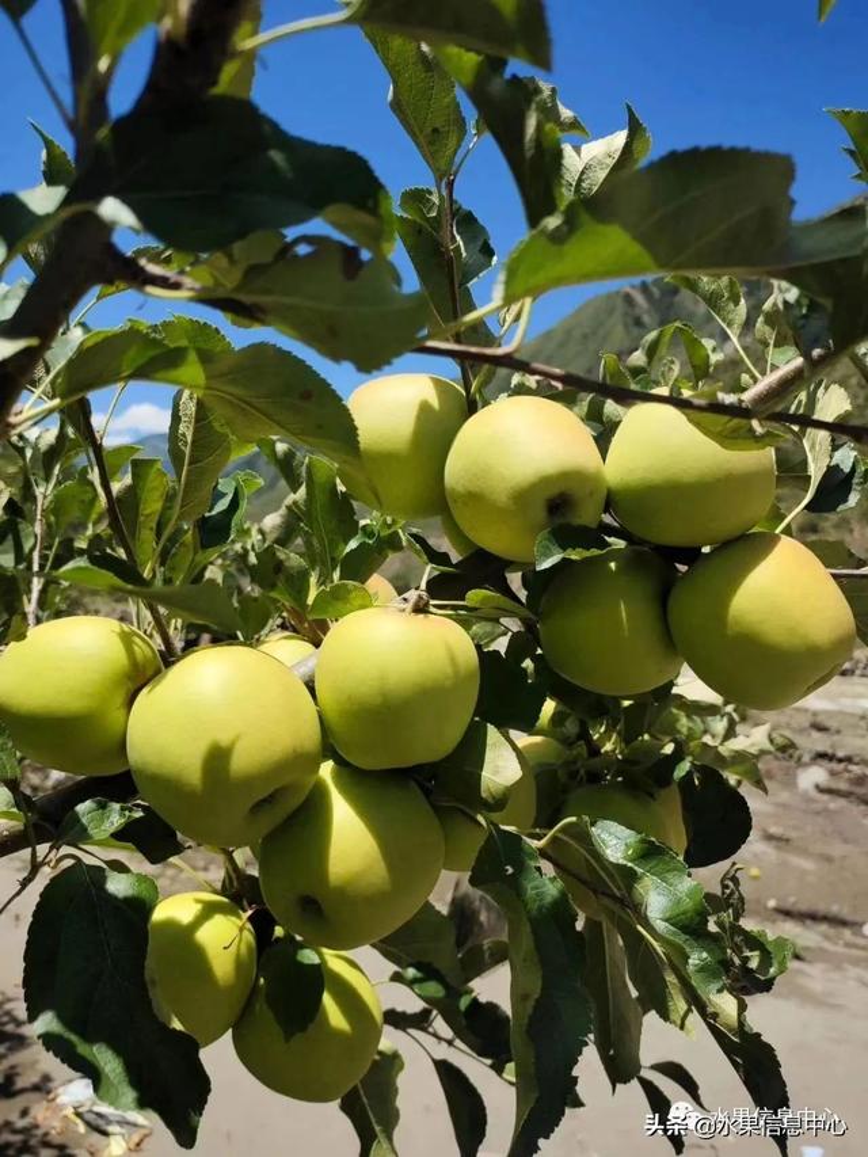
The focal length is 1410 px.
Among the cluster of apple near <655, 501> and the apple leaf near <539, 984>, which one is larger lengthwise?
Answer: The cluster of apple
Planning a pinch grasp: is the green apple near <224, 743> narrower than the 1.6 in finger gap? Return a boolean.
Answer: False
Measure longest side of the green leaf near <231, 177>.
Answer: 3 in
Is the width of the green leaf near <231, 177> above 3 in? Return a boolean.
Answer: False
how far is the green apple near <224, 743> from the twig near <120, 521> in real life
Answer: 5 in
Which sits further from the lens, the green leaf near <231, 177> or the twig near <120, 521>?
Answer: The twig
